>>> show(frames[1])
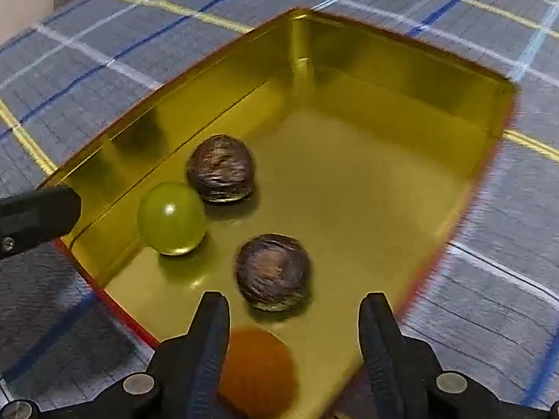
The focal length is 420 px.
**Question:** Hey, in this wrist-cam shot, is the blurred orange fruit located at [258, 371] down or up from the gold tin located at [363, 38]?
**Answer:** down

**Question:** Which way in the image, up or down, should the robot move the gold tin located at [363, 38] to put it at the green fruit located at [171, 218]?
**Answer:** down

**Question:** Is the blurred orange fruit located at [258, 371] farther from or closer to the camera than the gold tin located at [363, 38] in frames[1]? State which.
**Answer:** closer

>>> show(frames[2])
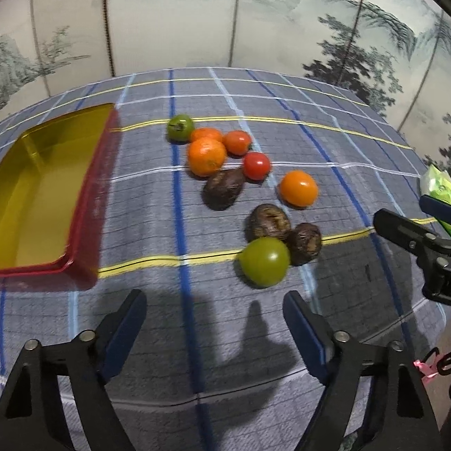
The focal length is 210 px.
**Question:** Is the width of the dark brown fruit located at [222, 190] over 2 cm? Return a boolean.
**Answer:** true

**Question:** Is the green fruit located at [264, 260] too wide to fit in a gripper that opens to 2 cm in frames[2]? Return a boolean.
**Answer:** true

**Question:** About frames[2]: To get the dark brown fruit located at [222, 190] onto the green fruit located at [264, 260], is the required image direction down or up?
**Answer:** down

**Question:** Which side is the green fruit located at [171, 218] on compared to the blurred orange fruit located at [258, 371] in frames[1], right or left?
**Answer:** left

